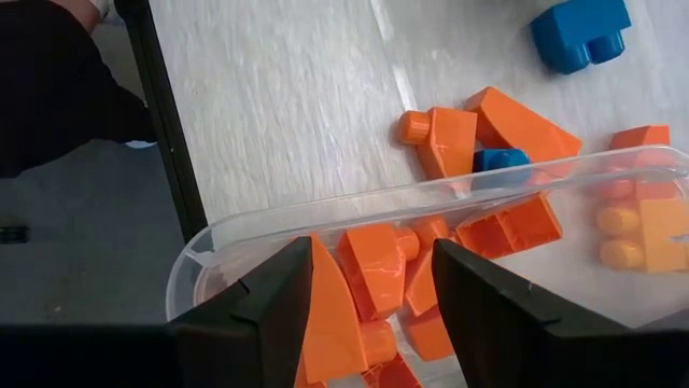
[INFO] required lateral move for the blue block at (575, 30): Right
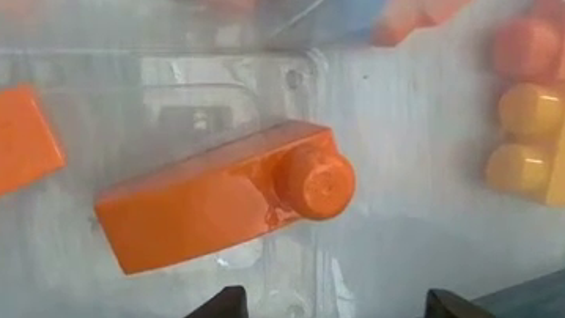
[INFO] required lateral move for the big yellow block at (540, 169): Right
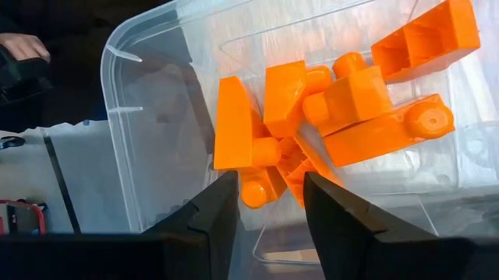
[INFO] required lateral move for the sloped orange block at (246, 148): Left
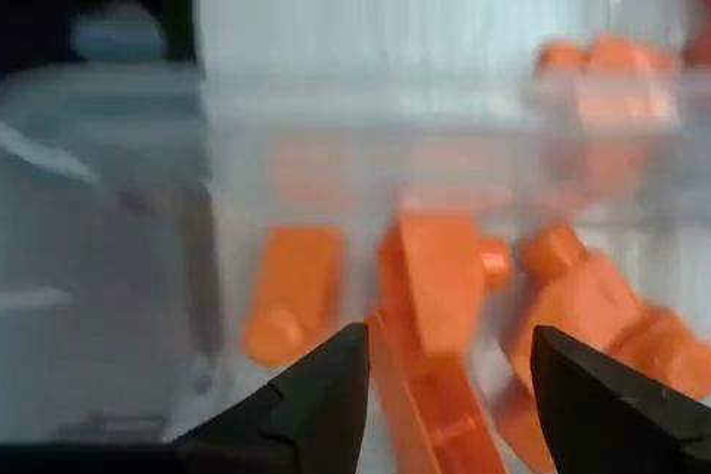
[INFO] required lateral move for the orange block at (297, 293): Left
